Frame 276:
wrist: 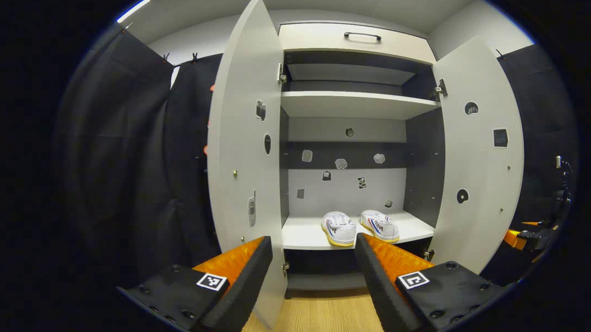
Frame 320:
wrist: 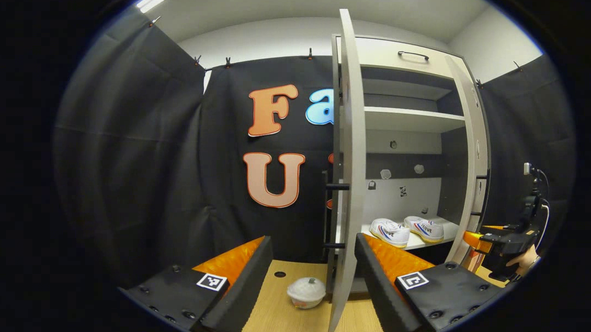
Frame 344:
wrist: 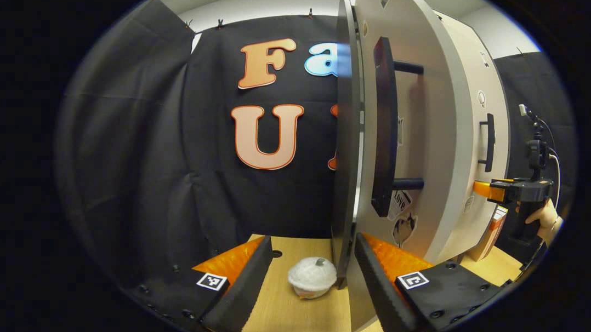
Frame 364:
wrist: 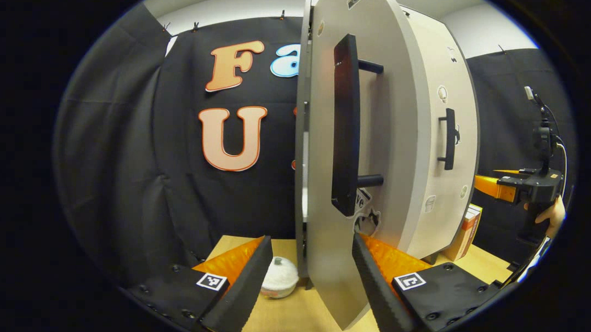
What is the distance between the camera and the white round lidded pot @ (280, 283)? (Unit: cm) ~37.3 cm.
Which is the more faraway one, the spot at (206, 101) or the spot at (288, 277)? The spot at (206, 101).
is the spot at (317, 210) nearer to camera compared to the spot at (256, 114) Yes.
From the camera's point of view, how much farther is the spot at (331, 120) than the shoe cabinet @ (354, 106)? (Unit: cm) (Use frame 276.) ~16.5 cm.
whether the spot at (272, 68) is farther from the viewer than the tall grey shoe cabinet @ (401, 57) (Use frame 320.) Yes.
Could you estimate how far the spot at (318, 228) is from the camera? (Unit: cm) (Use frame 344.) ~84.0 cm.
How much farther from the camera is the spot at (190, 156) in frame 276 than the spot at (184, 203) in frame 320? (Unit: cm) 13.8 cm.
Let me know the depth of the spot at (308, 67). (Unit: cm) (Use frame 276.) ~52.1 cm.
